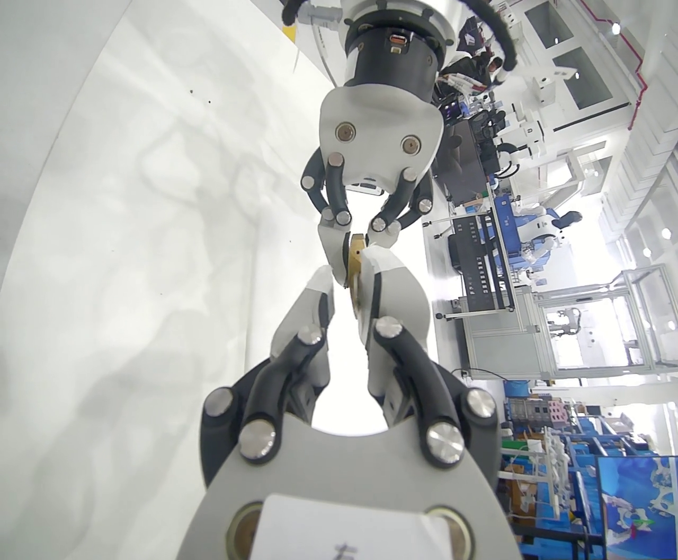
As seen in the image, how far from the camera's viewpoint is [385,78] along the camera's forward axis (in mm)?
132

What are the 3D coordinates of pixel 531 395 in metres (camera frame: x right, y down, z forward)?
(3.762, 2.467, 4.735)

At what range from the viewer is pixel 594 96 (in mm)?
4549

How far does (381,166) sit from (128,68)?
20.9 centimetres

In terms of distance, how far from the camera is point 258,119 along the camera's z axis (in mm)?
266

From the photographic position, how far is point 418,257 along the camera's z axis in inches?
22.99

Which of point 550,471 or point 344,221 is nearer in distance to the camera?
point 344,221

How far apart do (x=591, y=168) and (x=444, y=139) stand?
3.485 m

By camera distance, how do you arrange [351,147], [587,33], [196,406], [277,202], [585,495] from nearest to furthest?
[351,147], [196,406], [277,202], [585,495], [587,33]

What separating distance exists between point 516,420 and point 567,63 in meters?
7.381

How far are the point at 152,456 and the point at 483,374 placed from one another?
132.61 inches

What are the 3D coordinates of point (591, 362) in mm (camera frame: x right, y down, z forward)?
(3078, 1123, 2861)

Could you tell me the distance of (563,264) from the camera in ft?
15.888

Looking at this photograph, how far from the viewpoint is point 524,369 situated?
2.578 m

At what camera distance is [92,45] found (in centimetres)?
15.4

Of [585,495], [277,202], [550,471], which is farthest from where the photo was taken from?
[585,495]

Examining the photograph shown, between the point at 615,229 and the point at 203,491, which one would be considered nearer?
the point at 203,491

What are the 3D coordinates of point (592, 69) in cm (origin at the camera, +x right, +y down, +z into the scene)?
(520.1, -413.2, 454.6)

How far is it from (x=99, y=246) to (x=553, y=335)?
3541mm

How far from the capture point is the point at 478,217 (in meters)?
2.850

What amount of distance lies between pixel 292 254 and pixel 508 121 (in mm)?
5528

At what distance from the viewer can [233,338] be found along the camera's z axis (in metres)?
0.200

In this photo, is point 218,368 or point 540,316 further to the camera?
point 540,316
